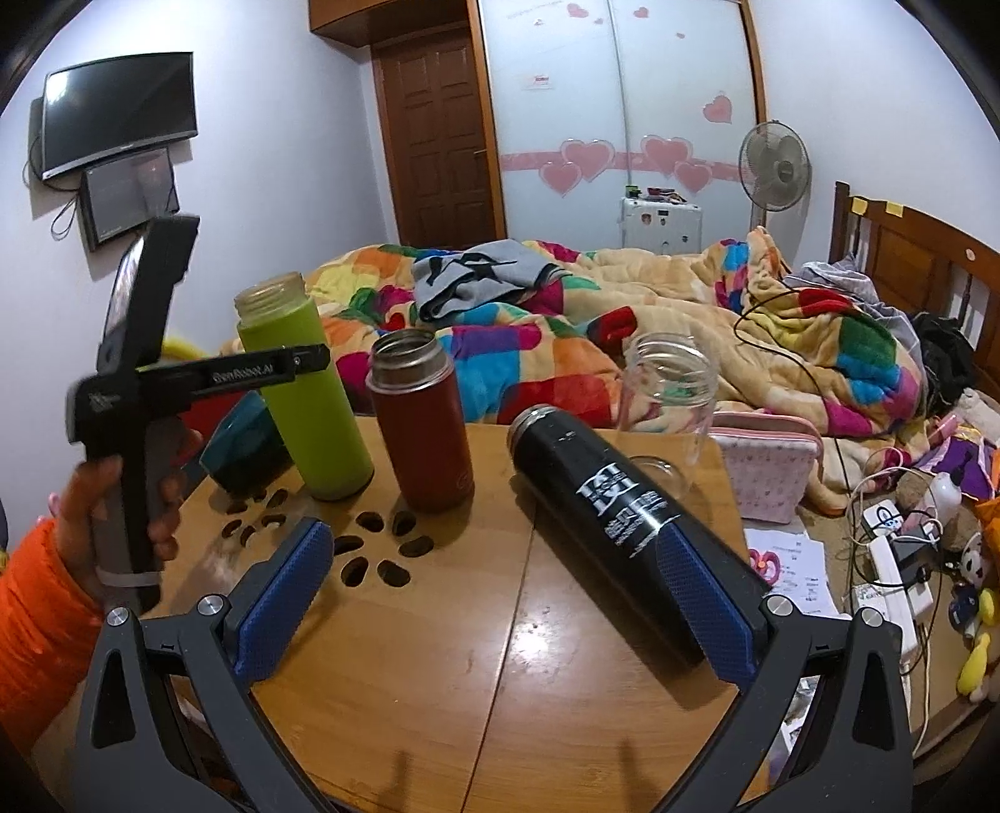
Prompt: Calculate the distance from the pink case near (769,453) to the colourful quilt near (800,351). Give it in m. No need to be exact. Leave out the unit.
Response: 0.32

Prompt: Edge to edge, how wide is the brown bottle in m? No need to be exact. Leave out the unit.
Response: 0.06

